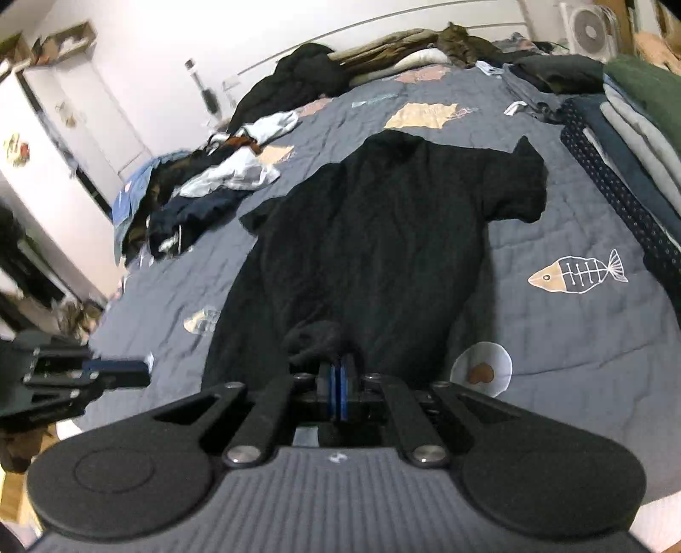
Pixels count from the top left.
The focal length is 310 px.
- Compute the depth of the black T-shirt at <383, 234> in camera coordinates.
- 17.8 inches.
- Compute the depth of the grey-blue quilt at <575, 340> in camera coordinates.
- 9.9 inches.
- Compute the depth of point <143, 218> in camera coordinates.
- 43.7 inches.
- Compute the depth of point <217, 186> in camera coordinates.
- 29.8 inches.
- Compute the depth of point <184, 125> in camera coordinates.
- 75.8 inches.
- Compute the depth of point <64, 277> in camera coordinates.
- 63.9 inches.
